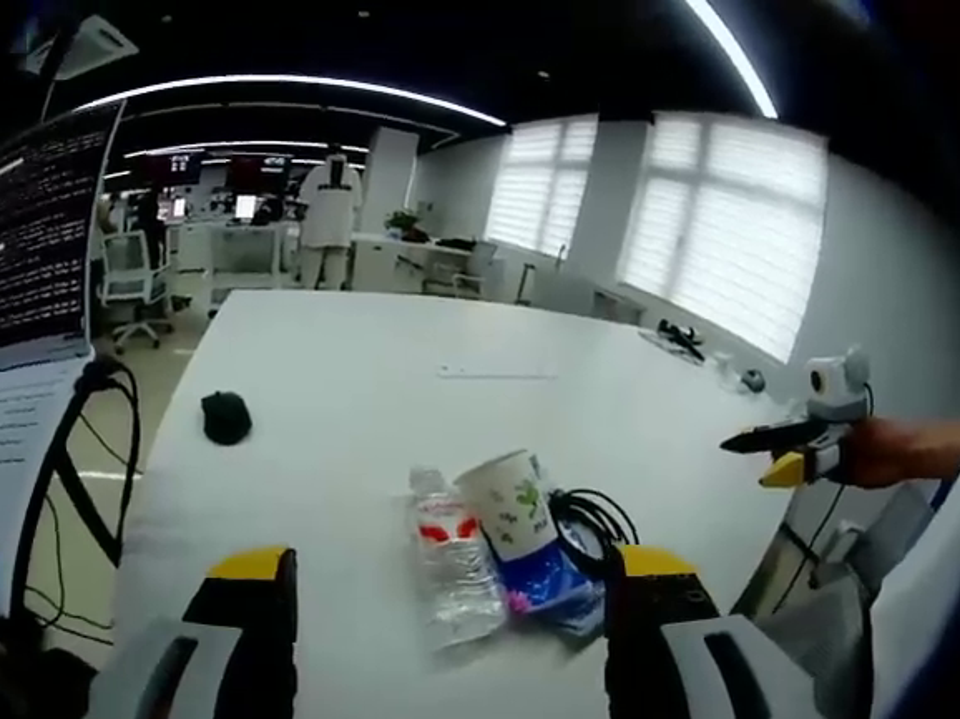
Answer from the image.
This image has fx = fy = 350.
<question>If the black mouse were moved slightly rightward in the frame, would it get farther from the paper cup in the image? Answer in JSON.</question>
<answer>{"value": "no"}</answer>
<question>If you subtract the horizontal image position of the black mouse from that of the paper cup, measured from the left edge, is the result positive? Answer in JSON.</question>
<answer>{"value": "yes"}</answer>
